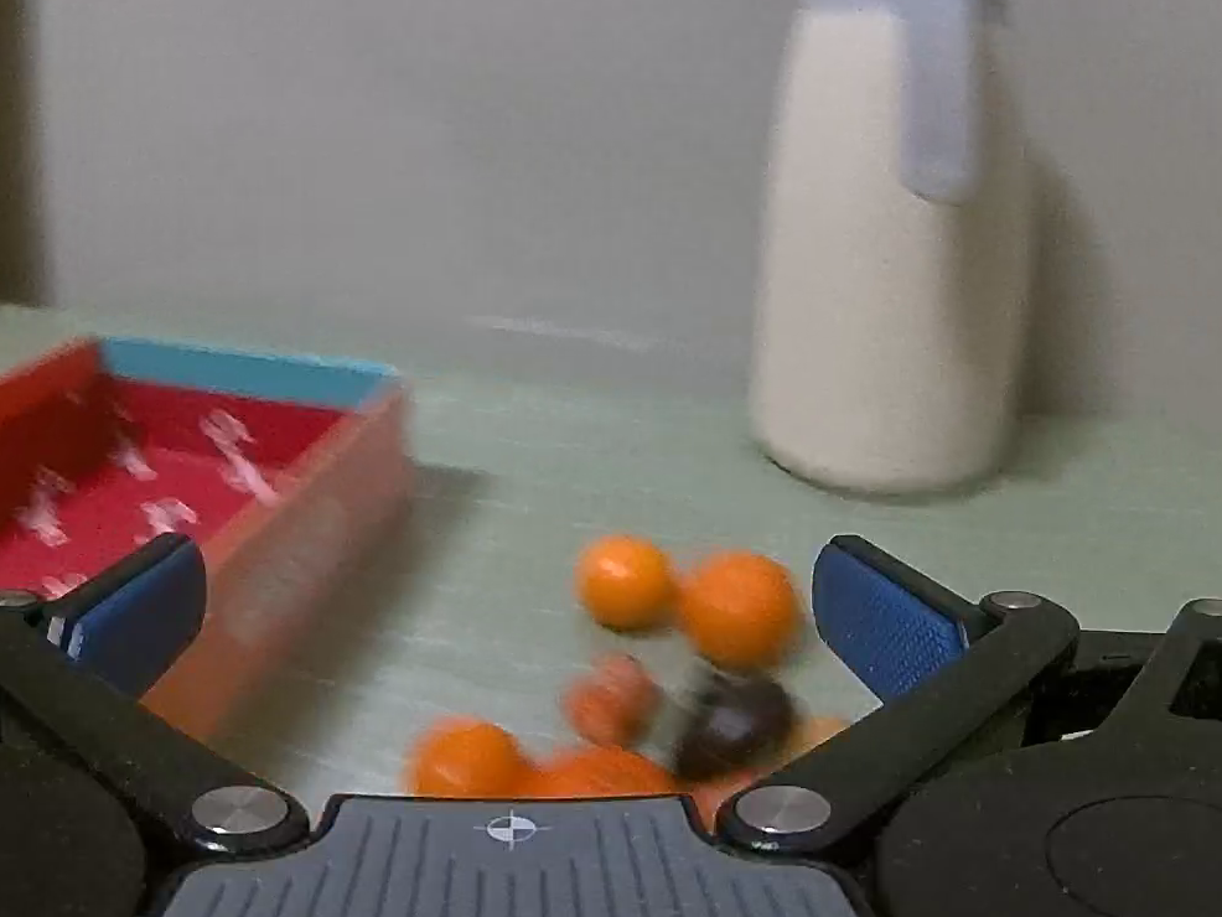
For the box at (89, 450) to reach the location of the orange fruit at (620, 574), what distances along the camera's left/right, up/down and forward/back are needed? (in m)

0.237 m to the right, then 0.022 m down, then 0.113 m back

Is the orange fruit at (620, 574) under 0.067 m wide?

yes

